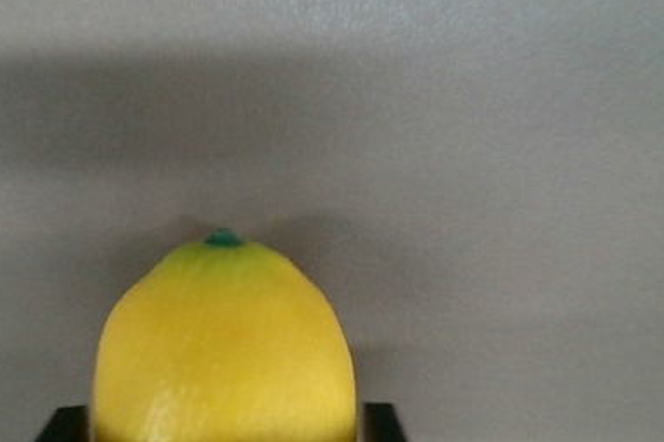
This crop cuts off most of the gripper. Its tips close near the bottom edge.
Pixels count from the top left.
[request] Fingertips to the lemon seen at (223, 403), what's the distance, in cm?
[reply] Distance from the fingertips to the lemon seen at (223, 403): 4.4 centimetres.
